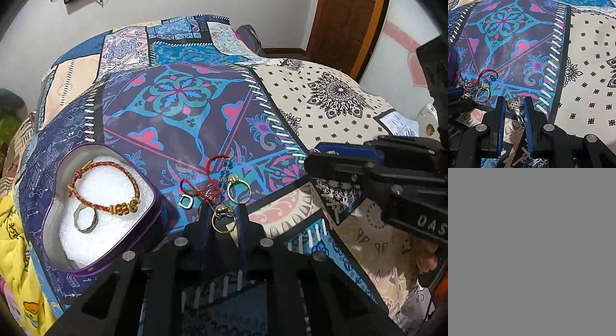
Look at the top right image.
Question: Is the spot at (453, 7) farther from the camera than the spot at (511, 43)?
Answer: Yes

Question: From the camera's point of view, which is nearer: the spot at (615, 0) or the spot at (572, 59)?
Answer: Closer: the spot at (572, 59)

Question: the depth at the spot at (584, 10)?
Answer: Roughly 22.2 cm.

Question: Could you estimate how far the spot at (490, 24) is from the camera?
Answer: It's 21.2 cm away.

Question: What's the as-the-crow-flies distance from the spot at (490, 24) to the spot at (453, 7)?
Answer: Just about 40.2 cm.

